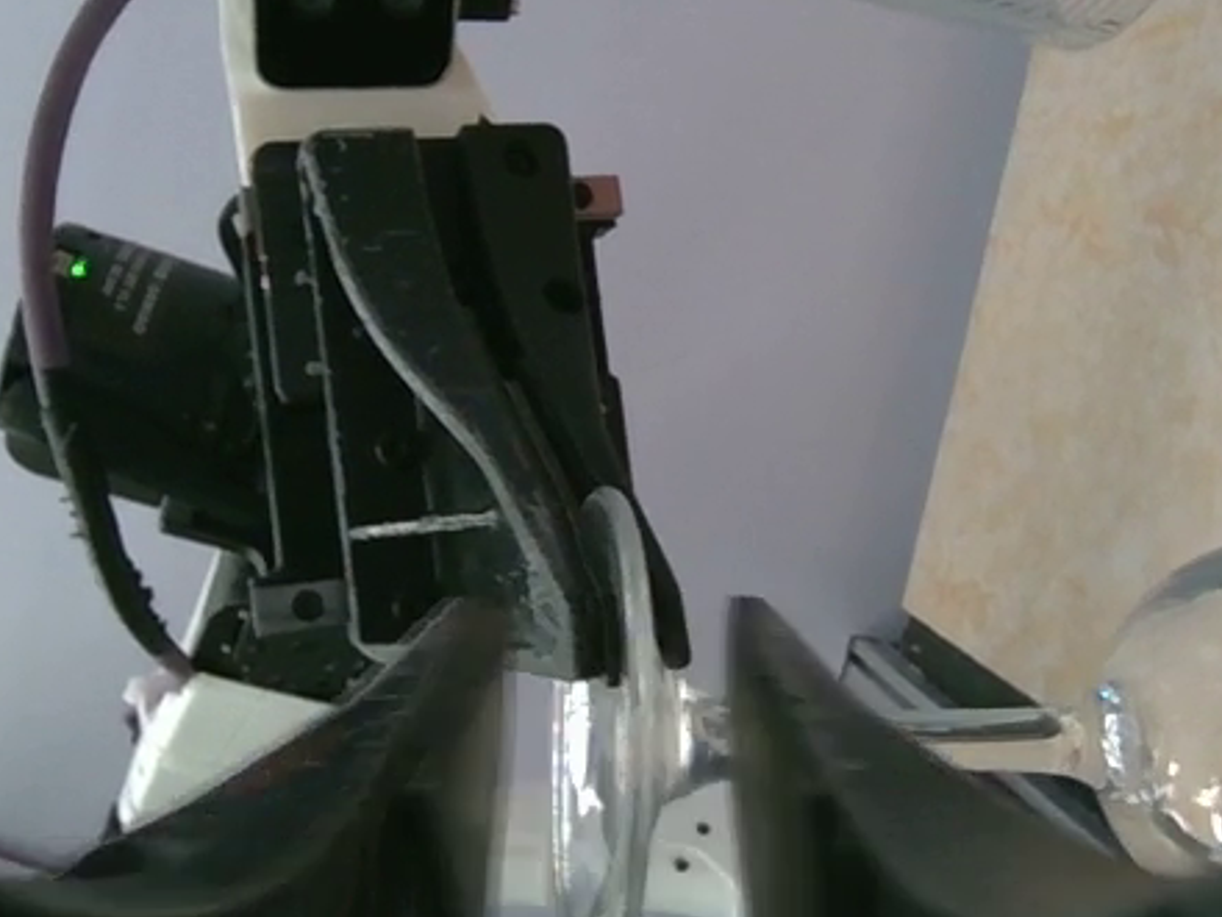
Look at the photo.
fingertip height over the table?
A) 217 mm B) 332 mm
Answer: B
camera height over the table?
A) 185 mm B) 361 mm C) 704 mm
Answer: B
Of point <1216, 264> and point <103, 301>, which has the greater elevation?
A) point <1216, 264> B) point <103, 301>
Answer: B
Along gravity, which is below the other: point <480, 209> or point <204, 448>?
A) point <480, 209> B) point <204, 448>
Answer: A
